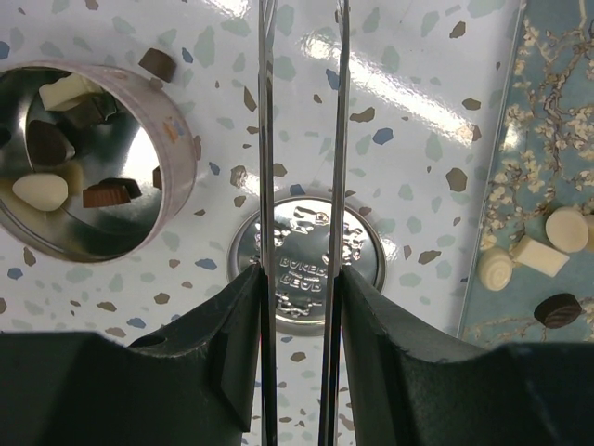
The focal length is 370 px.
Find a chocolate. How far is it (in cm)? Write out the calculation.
Location: (560, 310)
Opposite edges: (550, 297), (564, 325)
Size in pixels = √((564 − 550)² + (325 − 297)²) = 31 px
Actual size ≈ 2.7 cm
Distance = focal length × actual size / size in pixels = 370 × 2.7 / 31 = 32.2 cm
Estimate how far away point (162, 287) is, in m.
0.342
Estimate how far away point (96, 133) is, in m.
0.284
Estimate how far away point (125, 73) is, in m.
0.256
